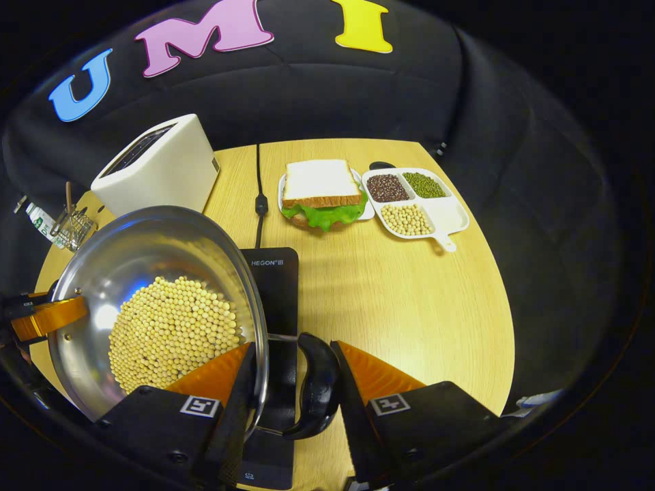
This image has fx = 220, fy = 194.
**Question:** Point to the cooktop. It may not be in the frame, in which case answer "can't see it".
**Answer:** 273,286

**Question:** Point to any beans, then give the depth in cm. It may not be in the frame, in which case answer "can't see it".
**Answer:** 172,328, 16.7 cm

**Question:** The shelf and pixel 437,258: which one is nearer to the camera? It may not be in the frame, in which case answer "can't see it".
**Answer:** can't see it

